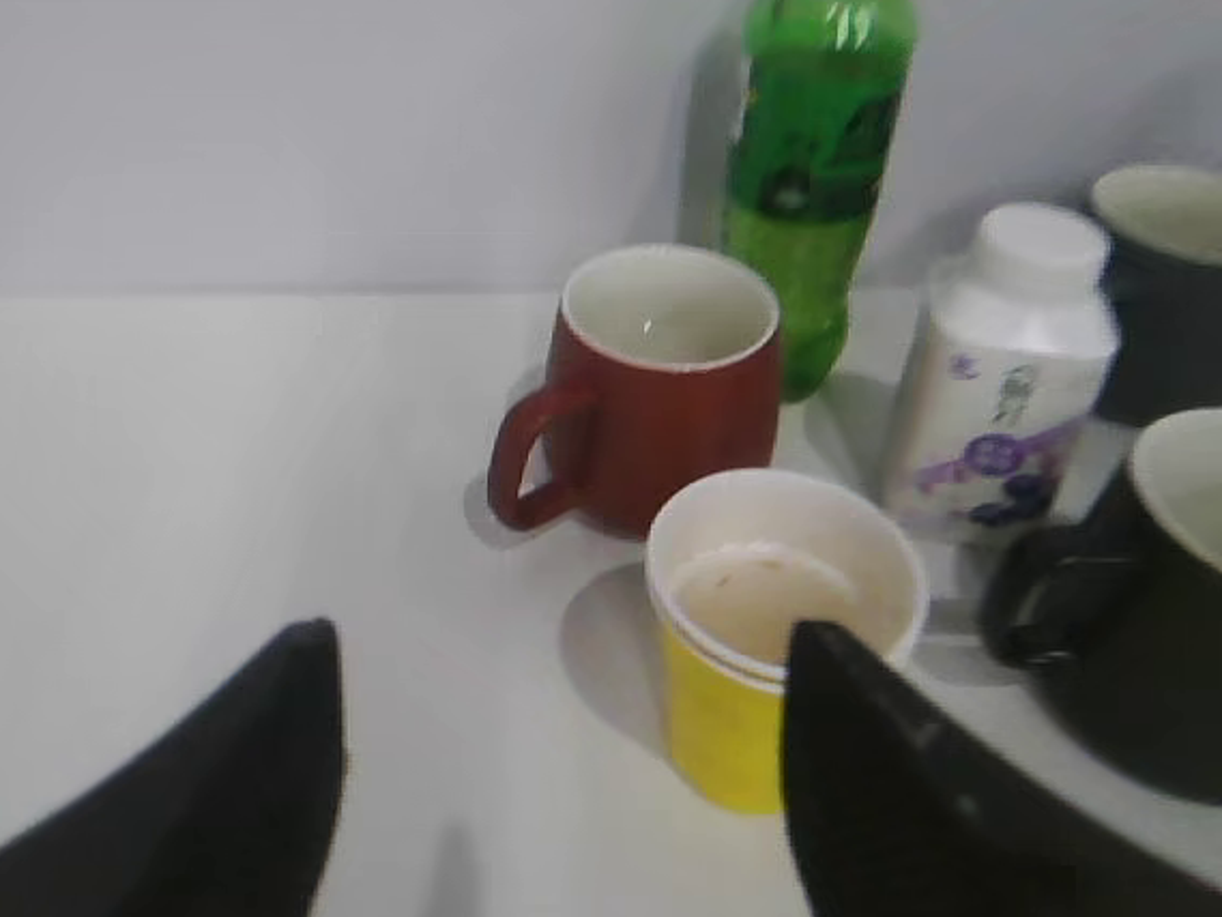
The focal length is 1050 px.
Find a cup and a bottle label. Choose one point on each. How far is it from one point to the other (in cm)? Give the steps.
Cup: pixel (656, 400), depth ≈ 35.6 cm
Bottle label: pixel (819, 114), depth ≈ 38.1 cm
Gap across the image ≈ 12.0 cm
Depth gap = 38.1 − 35.6 = 2.5 cm
Distance = √(gap across the image² + depth gap²) = √(12.0² + 2.5²) = 12.3 cm
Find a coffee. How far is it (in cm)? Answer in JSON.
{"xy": [742, 593], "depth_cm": 31.4}
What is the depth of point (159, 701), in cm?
34.4
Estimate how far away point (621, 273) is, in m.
0.405
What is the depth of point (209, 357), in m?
0.490
